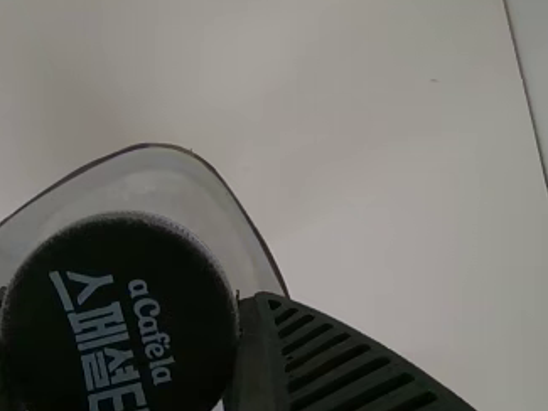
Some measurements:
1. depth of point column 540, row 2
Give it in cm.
About 33.9 cm.
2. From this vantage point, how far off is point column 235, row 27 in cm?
About 33.9 cm.
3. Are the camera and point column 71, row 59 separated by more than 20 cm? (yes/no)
Yes.
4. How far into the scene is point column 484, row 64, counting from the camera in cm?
About 35.6 cm.
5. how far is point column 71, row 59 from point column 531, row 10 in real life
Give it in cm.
About 22.3 cm.
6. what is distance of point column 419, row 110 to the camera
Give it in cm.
About 34.8 cm.
